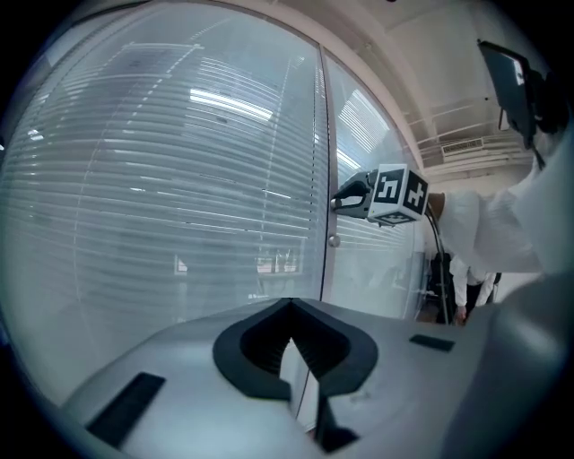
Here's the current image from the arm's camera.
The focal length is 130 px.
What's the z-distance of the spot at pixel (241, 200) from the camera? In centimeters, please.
24.9
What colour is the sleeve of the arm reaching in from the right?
White
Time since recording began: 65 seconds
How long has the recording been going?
65 seconds
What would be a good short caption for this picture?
Gripper reaching for a glass door
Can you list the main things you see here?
Glass panels, blinds, grippers, marker cube, a person
